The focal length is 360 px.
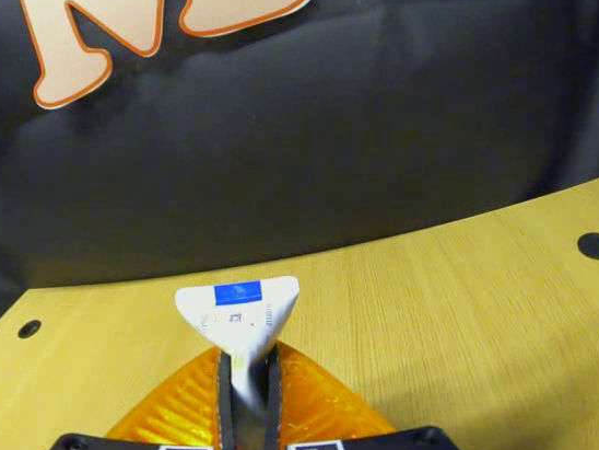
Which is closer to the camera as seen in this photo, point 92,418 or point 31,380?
point 92,418

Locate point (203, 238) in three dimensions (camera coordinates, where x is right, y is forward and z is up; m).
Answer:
(-0.131, 0.471, -0.022)

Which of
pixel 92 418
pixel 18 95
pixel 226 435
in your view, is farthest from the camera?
pixel 18 95

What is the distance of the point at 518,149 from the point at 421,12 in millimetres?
242

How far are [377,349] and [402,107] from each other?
29.6 cm

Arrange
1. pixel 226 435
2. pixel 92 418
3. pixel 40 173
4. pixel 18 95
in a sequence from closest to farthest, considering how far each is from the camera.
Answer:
pixel 226 435, pixel 92 418, pixel 18 95, pixel 40 173

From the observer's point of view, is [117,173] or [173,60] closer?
[173,60]

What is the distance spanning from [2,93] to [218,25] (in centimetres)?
31.5

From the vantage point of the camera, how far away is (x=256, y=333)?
0.13m

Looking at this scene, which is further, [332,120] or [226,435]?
[332,120]

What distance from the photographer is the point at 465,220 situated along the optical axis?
1.467 ft

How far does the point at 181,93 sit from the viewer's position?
35.5cm

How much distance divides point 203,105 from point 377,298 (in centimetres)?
31.2

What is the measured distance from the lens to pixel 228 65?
1.121ft

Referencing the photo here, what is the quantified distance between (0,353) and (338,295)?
1.864ft

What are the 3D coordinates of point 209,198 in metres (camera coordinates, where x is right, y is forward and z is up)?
(-0.115, 0.435, 0.038)

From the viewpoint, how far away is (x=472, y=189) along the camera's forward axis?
1.437 ft

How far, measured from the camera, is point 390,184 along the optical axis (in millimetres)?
432

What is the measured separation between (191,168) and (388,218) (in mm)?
267

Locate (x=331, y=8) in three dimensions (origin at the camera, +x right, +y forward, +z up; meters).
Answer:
(0.045, 0.313, 0.264)

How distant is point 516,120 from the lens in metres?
0.39

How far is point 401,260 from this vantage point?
418mm

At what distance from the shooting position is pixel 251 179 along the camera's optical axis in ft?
1.38
